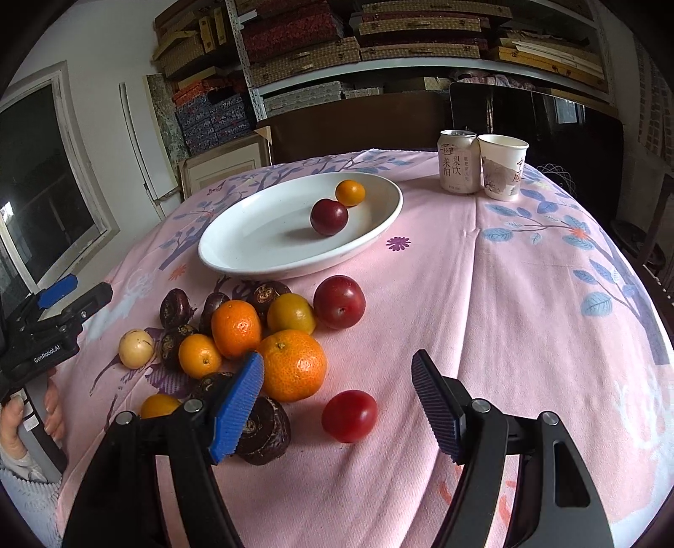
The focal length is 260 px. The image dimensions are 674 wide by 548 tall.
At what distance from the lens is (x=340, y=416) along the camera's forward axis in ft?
0.40

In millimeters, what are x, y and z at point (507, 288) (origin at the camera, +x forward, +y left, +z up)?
(184, -141, 0)

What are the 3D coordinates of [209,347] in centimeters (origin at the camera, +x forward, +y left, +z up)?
(17.2, 9.6, -4.4)

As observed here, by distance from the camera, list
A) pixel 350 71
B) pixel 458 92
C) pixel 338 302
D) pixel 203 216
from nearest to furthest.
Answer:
pixel 338 302 → pixel 203 216 → pixel 458 92 → pixel 350 71

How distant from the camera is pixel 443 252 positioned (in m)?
0.24

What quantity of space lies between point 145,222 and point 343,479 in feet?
5.24

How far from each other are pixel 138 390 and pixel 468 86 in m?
1.25

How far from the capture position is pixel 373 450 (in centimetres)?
12.3

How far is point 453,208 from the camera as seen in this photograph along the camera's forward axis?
0.30 metres

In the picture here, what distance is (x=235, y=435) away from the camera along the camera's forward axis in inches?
2.90

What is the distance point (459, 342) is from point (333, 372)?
0.293ft

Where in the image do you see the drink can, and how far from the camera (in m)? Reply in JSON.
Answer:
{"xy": [460, 162], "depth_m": 0.300}

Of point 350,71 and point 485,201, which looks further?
point 350,71

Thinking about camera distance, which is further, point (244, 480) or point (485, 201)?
point (485, 201)

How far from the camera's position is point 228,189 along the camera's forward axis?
57.3 cm

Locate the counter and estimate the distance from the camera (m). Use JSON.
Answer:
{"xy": [484, 295], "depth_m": 0.186}

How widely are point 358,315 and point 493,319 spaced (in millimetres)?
103

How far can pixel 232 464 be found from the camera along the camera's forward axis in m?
0.13

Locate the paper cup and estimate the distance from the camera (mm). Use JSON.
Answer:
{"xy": [502, 167], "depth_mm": 262}

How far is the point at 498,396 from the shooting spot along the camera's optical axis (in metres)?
0.12
